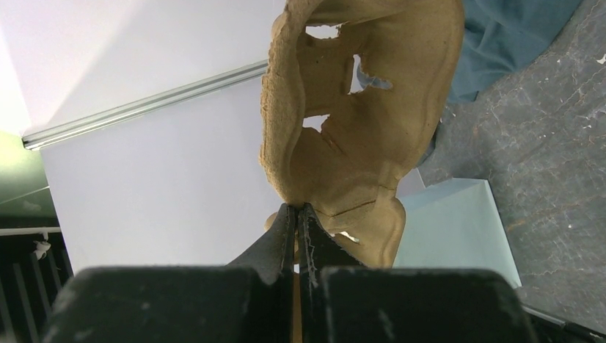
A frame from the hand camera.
I need to know: is the spot at pixel (120,31) over 1.4 metres from the camera?

no

I need to know: is the spot at pixel (270,104) over 0.081 metres from the camera?

yes

I need to know: is the spot at pixel (439,151) over 0.5 metres from the camera?

yes

I need to know: is the spot at pixel (70,37) over 0.3 metres from the camera?

yes

I need to know: is the spot at pixel (412,140) over 0.07 metres from the camera?

yes

I need to know: is the spot at pixel (357,23) over 0.3 metres from the camera?

no

From the spot at pixel (70,37), how far is the spot at pixel (270,104)?

0.671 metres

I'm checking: the spot at pixel (271,79) further than 0.24 metres from the camera?

no

